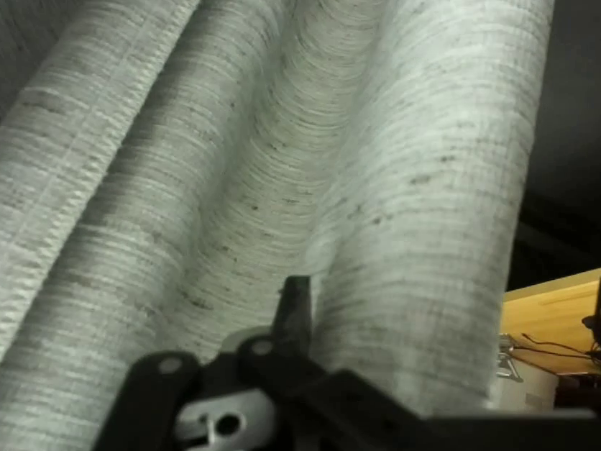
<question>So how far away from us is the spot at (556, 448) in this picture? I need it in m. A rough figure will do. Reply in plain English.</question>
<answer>From the lens, the spot at (556, 448) is about 0.08 m away.</answer>
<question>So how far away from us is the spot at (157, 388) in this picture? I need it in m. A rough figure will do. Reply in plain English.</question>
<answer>From the lens, the spot at (157, 388) is about 0.10 m away.</answer>
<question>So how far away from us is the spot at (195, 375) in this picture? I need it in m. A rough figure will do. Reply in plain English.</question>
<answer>From the lens, the spot at (195, 375) is about 0.11 m away.</answer>
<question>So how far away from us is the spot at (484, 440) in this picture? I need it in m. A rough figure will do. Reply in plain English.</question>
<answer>From the lens, the spot at (484, 440) is about 0.09 m away.</answer>
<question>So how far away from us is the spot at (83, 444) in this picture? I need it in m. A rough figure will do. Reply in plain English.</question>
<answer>From the lens, the spot at (83, 444) is about 0.15 m away.</answer>
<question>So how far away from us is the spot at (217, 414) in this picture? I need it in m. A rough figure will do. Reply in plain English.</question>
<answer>From the lens, the spot at (217, 414) is about 0.11 m away.</answer>
